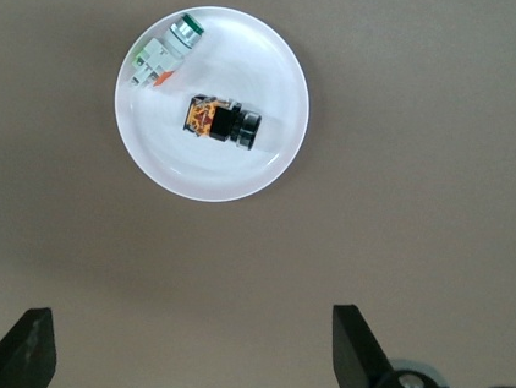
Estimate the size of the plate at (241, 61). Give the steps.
True span ≈ 18.5 cm
Edges: (212, 6), (212, 201)
Span in pixels = 201 − 6 = 195 px
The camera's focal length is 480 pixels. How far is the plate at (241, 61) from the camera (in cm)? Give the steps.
Distance = focal length × true span ÷ span in pixels = 480 × 18.5 ÷ 195 = 45.5 cm
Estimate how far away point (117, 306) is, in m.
0.52
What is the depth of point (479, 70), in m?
0.42
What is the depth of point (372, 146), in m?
0.45
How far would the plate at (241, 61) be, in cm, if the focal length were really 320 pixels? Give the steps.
Distance = focal length × true span ÷ span in pixels = 320 × 18.5 ÷ 195 = 30.4 cm
